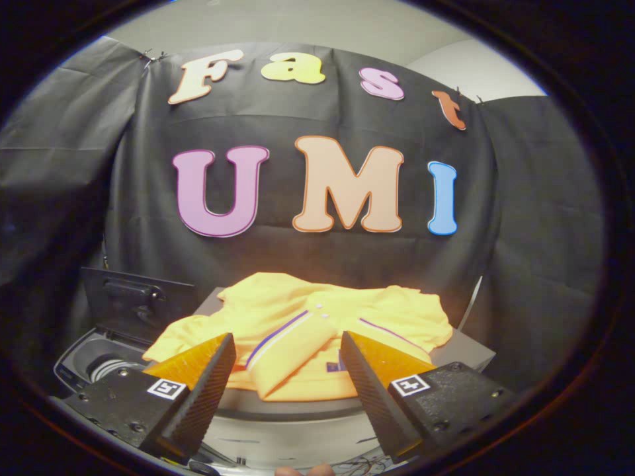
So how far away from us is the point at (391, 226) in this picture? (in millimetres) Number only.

626

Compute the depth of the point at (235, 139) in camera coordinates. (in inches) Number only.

21.2

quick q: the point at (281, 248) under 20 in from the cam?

no

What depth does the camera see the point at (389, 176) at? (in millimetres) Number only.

603

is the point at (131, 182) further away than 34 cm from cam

yes

